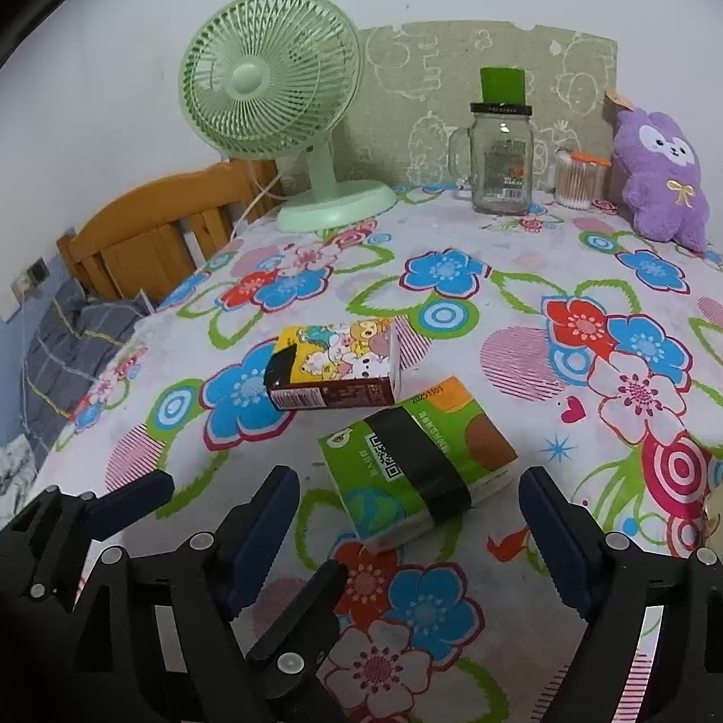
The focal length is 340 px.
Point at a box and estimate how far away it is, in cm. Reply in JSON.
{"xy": [449, 430], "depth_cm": 14.2}
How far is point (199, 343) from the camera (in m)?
0.25
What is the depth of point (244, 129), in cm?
25.8
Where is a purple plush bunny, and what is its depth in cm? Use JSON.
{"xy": [662, 194], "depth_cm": 28.3}
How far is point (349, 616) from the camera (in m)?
0.11
